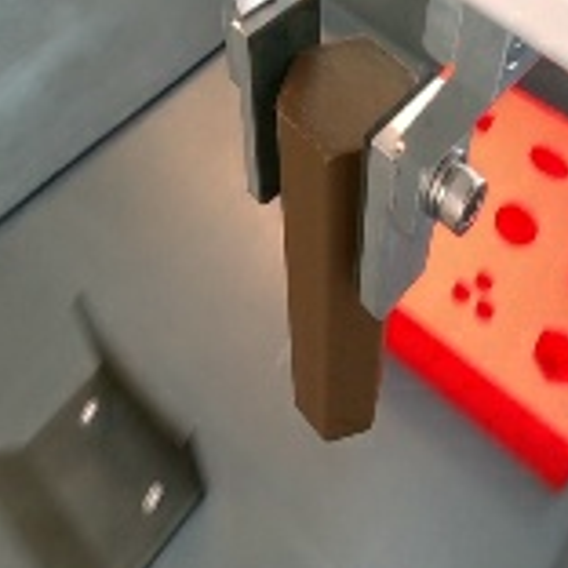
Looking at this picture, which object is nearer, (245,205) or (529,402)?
(529,402)

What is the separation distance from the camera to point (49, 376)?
0.46 metres

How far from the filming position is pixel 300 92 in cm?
13.1

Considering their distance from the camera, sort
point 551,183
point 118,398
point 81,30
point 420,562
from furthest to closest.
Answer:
point 81,30, point 551,183, point 118,398, point 420,562

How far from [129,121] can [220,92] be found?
9.7cm

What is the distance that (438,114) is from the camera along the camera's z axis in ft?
0.36

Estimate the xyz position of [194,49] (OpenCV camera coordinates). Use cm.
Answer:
(-9.7, -19.1, 63.5)

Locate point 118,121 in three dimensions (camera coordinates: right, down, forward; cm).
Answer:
(-16.8, -12.3, 59.2)

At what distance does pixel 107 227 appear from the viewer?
1.751 ft

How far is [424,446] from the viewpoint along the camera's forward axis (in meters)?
0.43

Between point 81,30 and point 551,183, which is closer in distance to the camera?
point 551,183

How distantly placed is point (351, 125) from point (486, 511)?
1.122 ft

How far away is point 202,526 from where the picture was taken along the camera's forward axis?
0.40 metres

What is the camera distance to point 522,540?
391 millimetres

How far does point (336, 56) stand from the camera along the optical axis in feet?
0.45

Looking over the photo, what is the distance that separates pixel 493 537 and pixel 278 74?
1.124 feet

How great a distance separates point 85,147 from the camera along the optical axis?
1.888 ft

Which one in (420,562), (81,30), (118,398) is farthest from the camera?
(81,30)

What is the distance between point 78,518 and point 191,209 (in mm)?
235

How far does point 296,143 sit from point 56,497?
1.154ft

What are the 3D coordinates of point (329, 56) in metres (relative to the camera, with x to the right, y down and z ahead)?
(0.011, -0.041, 0.138)

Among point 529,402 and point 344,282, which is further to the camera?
point 529,402

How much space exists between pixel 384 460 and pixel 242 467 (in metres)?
0.11
